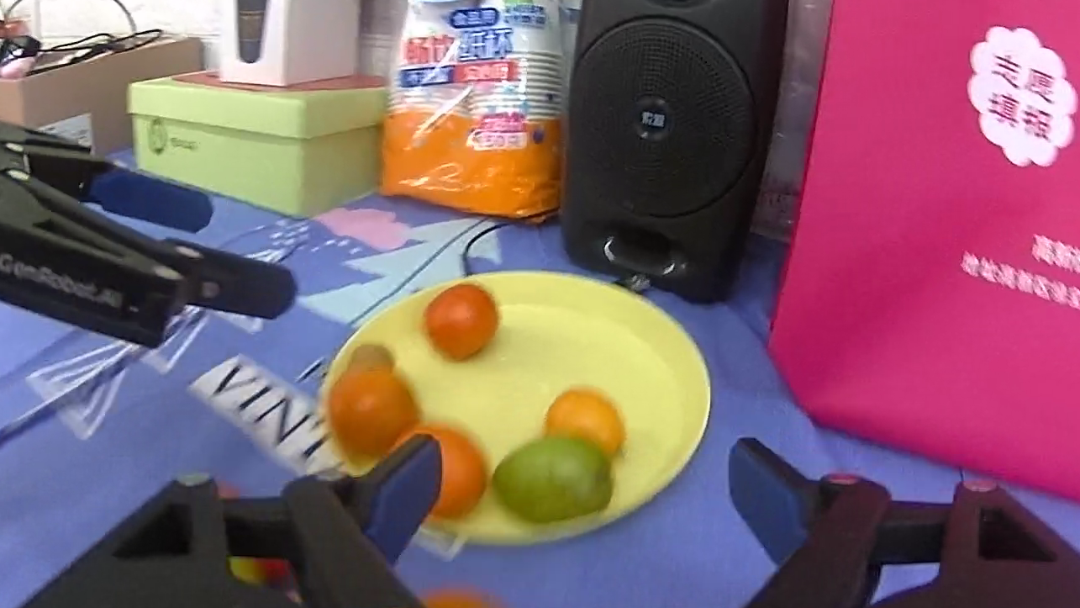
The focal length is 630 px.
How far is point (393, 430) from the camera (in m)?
0.252
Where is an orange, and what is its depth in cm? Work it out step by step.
Pixel: (460, 314)
Opposite edges: (435, 346), (489, 292)
Apparent size = sqrt((489 - 435)**2 + (346 - 292)**2) = 76 px
Actual size ~ 4.0 cm
Depth = focal length * actual size / apparent size = 630 * 4.0 / 76 = 33.2 cm
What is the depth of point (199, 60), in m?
0.651
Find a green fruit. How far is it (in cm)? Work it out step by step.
Pixel: (550, 481)
Opposite edges: (494, 492), (610, 466)
Apparent size = sqrt((610 - 494)**2 + (492 - 466)**2) = 119 px
Actual size ~ 4.6 cm
Depth = focal length * actual size / apparent size = 630 * 4.6 / 119 = 24.4 cm
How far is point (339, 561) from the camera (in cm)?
6.7
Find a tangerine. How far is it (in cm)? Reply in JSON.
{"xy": [372, 405], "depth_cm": 25.1}
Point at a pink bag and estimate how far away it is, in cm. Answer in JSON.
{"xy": [1017, 272], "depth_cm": 25.4}
